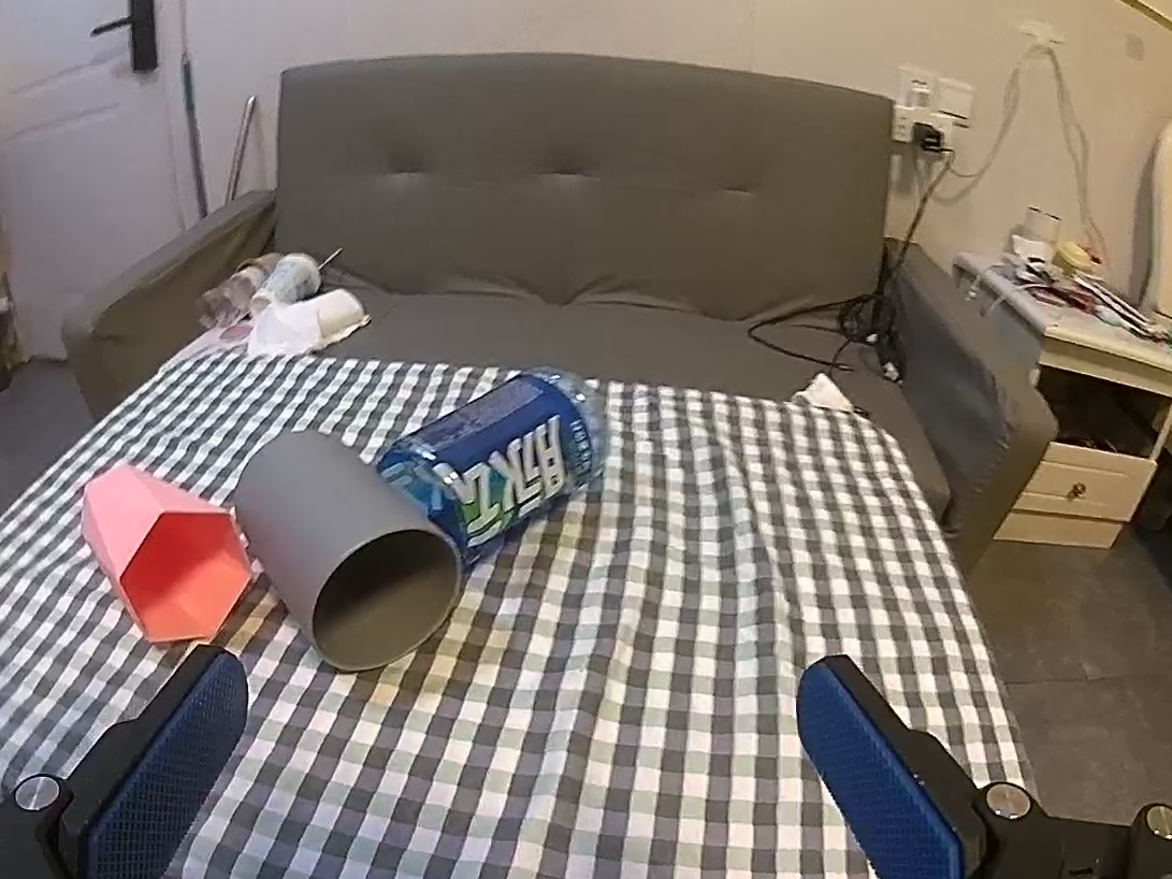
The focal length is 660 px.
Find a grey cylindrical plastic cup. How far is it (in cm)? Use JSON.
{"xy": [301, 509], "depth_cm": 25.5}
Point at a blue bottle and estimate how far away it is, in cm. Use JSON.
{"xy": [516, 451], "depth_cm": 30.4}
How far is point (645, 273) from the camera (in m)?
1.120
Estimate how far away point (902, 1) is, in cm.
86.0
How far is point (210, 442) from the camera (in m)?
0.411
